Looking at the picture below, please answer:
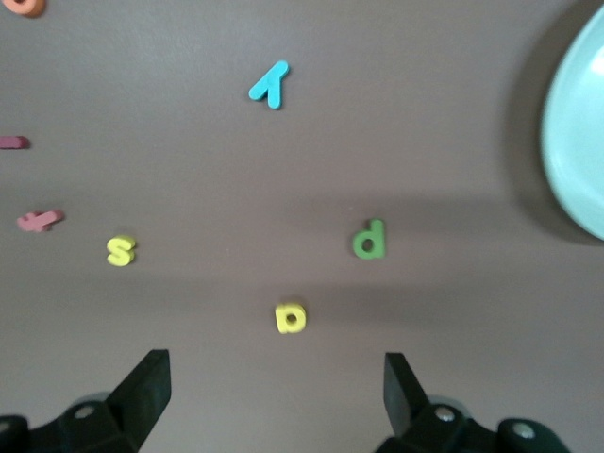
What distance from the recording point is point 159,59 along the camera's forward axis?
268 mm

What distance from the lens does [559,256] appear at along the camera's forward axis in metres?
0.30

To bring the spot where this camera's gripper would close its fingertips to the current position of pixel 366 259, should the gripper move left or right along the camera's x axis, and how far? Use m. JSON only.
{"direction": "right", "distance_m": 0.063}

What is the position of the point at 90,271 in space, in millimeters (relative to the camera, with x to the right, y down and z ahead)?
(-188, 38, 319)

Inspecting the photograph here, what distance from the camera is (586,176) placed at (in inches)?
10.78

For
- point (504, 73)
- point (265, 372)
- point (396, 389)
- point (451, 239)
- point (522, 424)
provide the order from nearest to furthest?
point (522, 424)
point (396, 389)
point (504, 73)
point (451, 239)
point (265, 372)

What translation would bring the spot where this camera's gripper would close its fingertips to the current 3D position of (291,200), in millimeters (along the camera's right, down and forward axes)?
(0, -82, 132)

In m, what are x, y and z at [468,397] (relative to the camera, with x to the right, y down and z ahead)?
(0.156, 0.162, 0.345)

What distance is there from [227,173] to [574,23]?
0.886 feet

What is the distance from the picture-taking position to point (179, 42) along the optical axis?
264 millimetres

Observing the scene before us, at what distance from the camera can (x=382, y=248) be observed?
29.7 centimetres

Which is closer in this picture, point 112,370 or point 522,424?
point 522,424

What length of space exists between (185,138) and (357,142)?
13.3cm

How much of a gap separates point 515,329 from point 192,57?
35.1cm

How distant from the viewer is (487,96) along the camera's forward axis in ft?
0.88

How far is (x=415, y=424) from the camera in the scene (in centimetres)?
10.2

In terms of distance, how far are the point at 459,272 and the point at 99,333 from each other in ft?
1.08

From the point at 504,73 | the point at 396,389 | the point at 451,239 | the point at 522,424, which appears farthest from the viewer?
the point at 451,239

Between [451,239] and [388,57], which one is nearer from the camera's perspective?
[388,57]

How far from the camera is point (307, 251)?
30.7 cm

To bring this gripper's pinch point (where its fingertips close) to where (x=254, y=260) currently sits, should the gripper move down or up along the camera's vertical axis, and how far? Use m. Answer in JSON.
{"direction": "up", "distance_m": 0.032}

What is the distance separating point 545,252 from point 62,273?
415 mm

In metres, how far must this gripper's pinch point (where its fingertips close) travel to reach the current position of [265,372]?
0.20

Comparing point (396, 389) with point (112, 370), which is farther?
point (112, 370)

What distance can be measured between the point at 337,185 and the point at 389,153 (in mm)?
47

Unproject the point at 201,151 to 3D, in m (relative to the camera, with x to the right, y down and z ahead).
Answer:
(-0.081, -0.060, 0.286)

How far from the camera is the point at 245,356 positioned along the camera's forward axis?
33.9cm
